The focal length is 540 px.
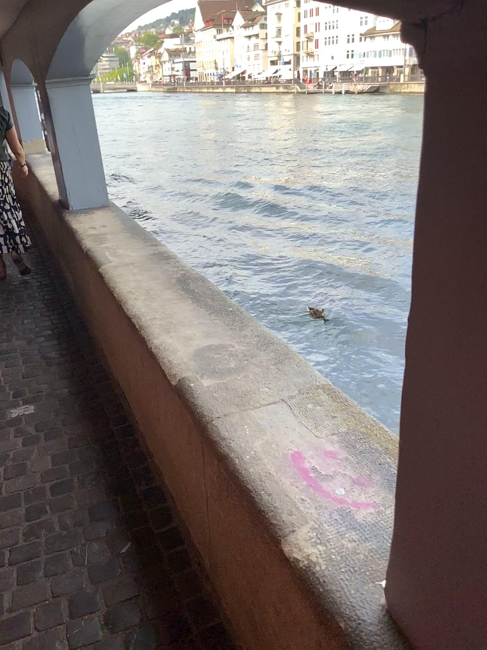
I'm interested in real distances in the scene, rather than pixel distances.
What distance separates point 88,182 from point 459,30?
3.65 m

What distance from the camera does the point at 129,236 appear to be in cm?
311

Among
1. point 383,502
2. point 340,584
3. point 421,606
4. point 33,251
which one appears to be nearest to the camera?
point 421,606

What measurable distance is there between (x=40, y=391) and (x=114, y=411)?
49 centimetres

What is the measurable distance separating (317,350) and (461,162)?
4.15 feet

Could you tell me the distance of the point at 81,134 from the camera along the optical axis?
3734 mm

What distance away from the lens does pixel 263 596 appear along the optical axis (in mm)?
1203

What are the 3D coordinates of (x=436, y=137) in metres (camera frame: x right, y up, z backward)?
(0.21, 0.19, -0.58)

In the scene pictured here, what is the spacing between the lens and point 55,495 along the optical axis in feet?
6.71

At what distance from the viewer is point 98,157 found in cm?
392

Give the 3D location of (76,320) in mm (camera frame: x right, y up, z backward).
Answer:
(-1120, -14, -3621)

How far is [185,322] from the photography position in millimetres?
1993

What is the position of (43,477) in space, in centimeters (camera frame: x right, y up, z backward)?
(-80, -64, -215)

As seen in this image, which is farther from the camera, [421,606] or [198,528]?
[198,528]

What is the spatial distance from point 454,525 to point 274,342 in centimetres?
116

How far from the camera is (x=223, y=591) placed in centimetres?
153

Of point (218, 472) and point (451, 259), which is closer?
point (451, 259)

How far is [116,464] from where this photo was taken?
2.20 m

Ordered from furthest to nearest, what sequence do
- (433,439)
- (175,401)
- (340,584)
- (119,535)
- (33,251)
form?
(33,251) → (119,535) → (175,401) → (340,584) → (433,439)

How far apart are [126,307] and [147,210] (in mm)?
1530

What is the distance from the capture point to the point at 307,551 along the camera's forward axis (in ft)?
3.36

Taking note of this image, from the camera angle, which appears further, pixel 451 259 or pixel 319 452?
pixel 319 452

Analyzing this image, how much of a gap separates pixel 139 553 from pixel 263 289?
1103 mm
